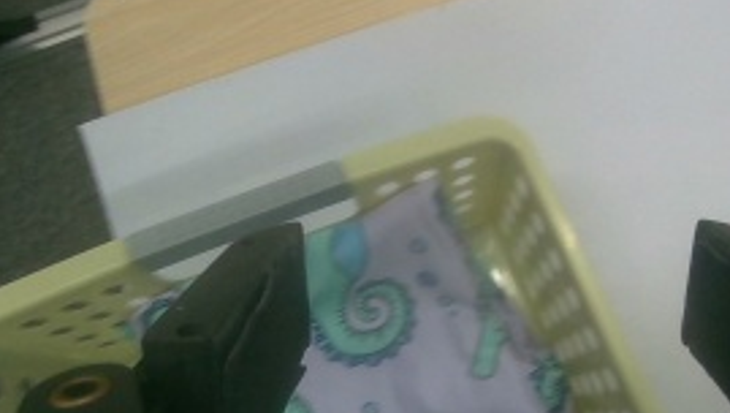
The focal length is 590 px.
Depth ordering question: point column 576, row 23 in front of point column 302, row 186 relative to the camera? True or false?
False.
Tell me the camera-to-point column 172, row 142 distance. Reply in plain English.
I'd say 12.3 inches.
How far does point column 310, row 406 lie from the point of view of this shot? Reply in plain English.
It's 9.3 inches away.
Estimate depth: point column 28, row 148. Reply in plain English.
Roughly 43.4 inches from the viewpoint.
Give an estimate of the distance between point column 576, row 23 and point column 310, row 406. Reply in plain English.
Roughly 9.3 inches in a straight line.
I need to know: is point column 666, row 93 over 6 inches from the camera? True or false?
True.
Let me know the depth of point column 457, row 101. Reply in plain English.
Looks like 11.9 inches.
